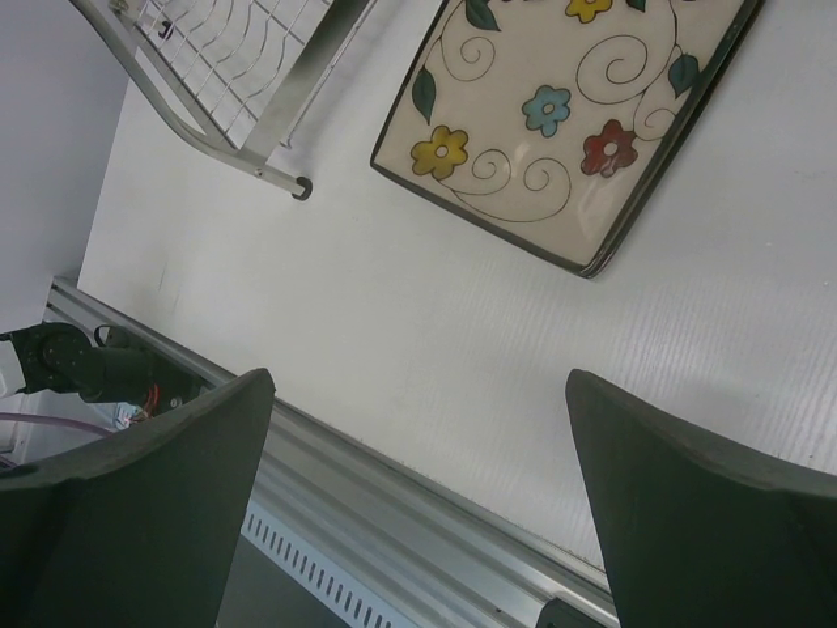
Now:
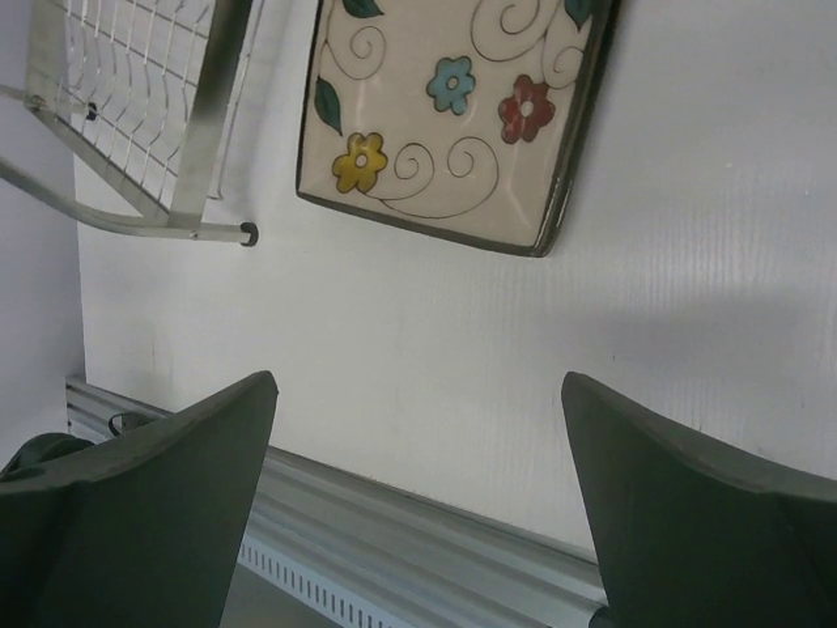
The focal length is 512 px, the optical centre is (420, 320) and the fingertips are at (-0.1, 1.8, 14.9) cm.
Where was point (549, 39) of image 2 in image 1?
[647, 97]
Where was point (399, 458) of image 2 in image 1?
[395, 429]
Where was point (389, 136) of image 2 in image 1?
[474, 137]
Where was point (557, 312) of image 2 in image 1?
[583, 332]
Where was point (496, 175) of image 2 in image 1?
[566, 198]
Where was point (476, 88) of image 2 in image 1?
[569, 119]
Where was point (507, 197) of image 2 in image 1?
[574, 219]
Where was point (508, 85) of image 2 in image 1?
[598, 124]
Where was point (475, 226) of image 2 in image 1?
[536, 236]
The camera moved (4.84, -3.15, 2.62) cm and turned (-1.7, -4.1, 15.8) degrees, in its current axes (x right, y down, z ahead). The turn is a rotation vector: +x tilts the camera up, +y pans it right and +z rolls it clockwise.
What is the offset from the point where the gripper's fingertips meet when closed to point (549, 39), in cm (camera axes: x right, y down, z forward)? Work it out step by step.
Match in image 1: (647, 97)
Lens distortion: small
Without the rotation = (647, 97) rotated by (1.7, 4.1, -15.8) degrees = (620, 10)
Parallax in x = 620 - 549 = 71 px
Pixels from centre = 620 - 420 = 200 px
Depth = (focal length * move right - pixels from centre * move ahead) / parallax = (512 * 4.84 - 200 * 2.62) / 71 = (2478.08 - 524) / 71 = 1954.08 / 71 = 27.5 cm
Right of the camera: about 7.1 cm
Down from the camera: about -15.2 cm
Offset = (right, down, depth) - fingertips = (7.1, -15.2, 27.5) - (-0.1, 1.8, 14.9) = (7.2, -17.0, 12.6) cm
Between the fingers? no
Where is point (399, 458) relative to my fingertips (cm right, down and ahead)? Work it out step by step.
Match in image 1: (395, 429)
Lens distortion: small
Without the rotation = (395, 429) rotated by (1.7, 4.1, -15.8) degrees = (460, 411)
Parallax in x = 460 - 399 = 61 px
Pixels from centre = 460 - 420 = 40 px
Depth = (focal length * move right - pixels from centre * move ahead) / parallax = (512 * 4.84 - 40 * 2.62) / 61 = (2478.08 - 104.8) / 61 = 2373.28 / 61 = 38.9 cm
Right of the camera = (x - centre x) * depth / focal length = (399 - 420) * 38.9 / 512 = -1.6 cm
Down from the camera = (y - centre y) * depth / focal length = (458 - 320) * 38.9 / 512 = 10.5 cm
Offset = (right, down, depth) - fingertips = (-1.6, 10.5, 38.9) - (-0.1, 1.8, 14.9) = (-1.5, 8.7, 24.0) cm
Between the fingers? no
